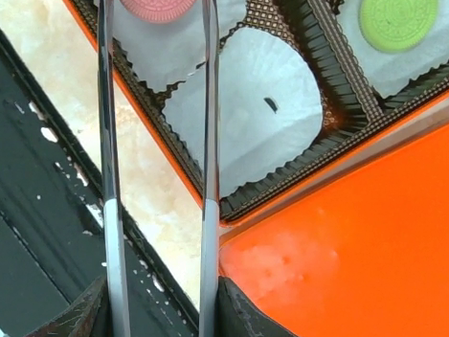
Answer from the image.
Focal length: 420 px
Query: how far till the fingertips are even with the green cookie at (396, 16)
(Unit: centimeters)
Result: 17.1 centimeters
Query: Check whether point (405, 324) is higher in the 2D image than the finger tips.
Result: no
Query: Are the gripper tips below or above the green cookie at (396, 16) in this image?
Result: below
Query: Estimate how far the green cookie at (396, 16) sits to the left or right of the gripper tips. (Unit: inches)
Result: right by 5.3 inches
